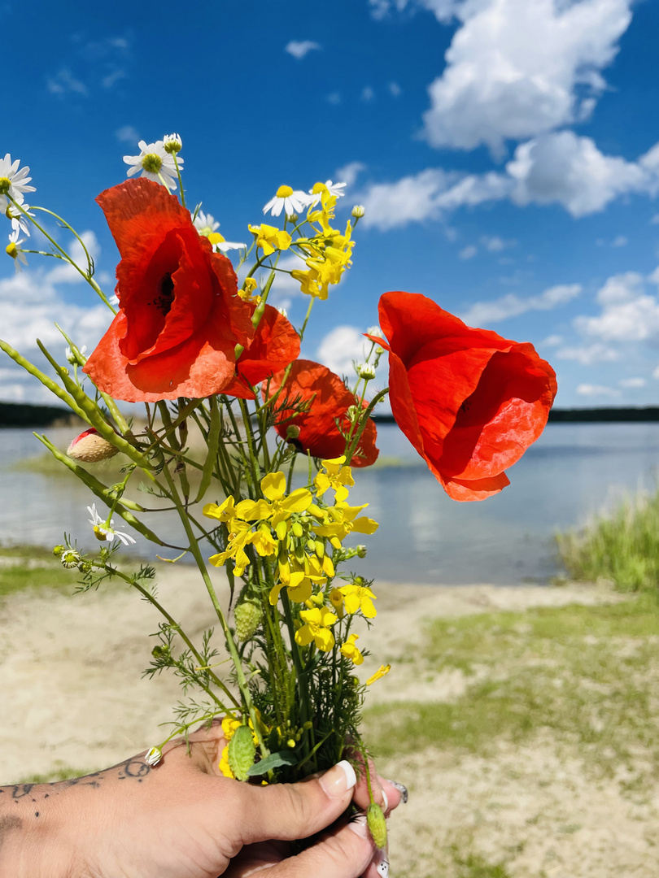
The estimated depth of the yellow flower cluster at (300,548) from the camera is 28 centimetres.
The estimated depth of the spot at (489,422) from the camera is 32 centimetres.
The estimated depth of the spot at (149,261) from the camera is 28 centimetres.
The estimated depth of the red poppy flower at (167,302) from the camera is 29 centimetres.
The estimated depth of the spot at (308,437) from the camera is 34 centimetres.
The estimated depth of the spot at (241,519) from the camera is 28 centimetres.
